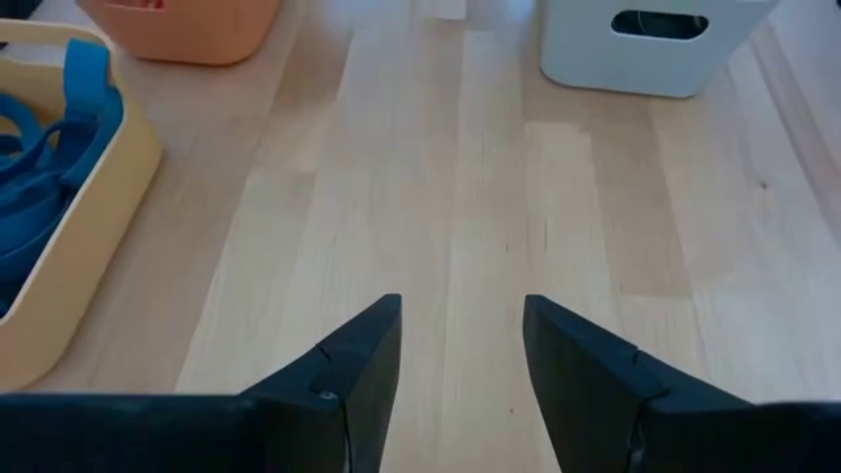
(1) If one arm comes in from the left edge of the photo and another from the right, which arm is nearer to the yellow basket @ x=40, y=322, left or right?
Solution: left
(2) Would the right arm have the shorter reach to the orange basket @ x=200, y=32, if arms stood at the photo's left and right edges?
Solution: no
